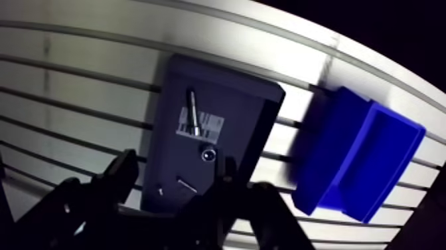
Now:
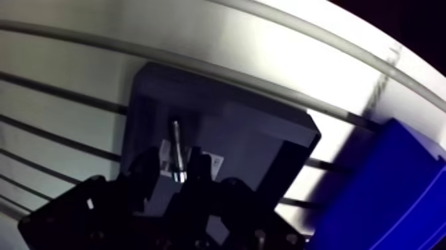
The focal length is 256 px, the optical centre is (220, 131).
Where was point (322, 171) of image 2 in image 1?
[296, 130]
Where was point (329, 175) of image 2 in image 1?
[302, 133]
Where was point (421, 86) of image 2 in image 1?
[363, 63]
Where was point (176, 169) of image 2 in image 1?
[192, 126]
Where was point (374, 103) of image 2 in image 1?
[325, 76]
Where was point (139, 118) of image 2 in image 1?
[167, 91]
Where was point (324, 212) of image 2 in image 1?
[303, 166]
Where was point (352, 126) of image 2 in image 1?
[312, 93]
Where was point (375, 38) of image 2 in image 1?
[319, 31]
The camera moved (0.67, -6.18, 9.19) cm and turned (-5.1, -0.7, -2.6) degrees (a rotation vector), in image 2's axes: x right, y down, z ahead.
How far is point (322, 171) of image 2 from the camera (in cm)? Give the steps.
In image 1: (296, 130)
Lens distortion: too large to triangulate
Depth ≈ 21.6 cm
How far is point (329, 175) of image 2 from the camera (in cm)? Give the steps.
In image 1: (302, 133)
Lens distortion: too large to triangulate
Depth ≈ 21.8 cm
